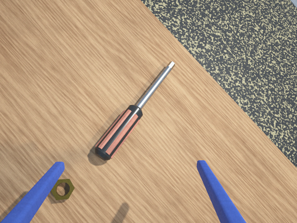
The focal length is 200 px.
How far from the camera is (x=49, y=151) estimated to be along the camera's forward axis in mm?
180

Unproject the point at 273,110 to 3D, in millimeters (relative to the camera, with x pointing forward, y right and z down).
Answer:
(291, 182, -1)

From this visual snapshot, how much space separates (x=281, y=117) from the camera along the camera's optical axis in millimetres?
293

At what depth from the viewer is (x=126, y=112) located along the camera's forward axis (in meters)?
0.199

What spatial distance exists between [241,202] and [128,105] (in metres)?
0.169

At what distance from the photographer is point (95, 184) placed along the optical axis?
183 millimetres

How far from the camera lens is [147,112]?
22.3 centimetres

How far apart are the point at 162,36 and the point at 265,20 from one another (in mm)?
223

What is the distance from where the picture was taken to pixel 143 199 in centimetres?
19.3

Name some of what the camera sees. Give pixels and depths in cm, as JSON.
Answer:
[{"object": "nut", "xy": [65, 196], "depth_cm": 16.5}, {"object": "screwdriver", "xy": [127, 121], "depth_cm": 19.3}]

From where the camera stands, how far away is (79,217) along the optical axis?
0.561 ft

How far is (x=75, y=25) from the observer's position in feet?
0.751

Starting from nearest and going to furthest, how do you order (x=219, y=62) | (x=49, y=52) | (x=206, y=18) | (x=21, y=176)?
1. (x=21, y=176)
2. (x=49, y=52)
3. (x=219, y=62)
4. (x=206, y=18)

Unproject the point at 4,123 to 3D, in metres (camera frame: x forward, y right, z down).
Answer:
(0.175, -0.127, 0.010)

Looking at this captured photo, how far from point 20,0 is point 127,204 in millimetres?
242

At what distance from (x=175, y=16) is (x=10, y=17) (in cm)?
20.4

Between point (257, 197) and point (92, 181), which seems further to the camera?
point (257, 197)

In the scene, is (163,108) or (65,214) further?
(163,108)
